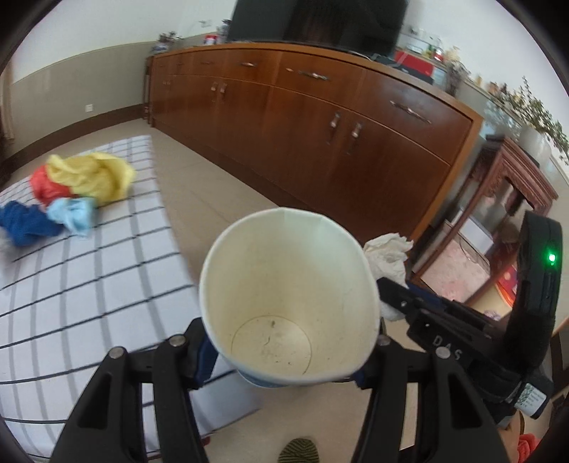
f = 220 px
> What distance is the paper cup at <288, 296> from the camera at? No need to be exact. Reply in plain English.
In this image, the depth of the paper cup at <288, 296> is roughly 5 inches.
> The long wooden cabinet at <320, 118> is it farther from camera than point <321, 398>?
Yes.
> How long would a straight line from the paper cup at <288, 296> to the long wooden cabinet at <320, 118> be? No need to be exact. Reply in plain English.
The distance from the paper cup at <288, 296> to the long wooden cabinet at <320, 118> is 31 inches.
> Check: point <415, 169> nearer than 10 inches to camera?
No.
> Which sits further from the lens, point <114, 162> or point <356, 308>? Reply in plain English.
Out of point <356, 308> and point <114, 162>, the one further from the camera is point <114, 162>.
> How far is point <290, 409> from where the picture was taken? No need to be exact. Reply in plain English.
The range from the camera to point <290, 409> is 18 inches.
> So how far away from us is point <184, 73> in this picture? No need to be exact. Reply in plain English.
Point <184, 73> sits 42 inches from the camera.
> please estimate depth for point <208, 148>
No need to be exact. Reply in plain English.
Along the camera's viewing axis, point <208, 148> is 49 inches out.
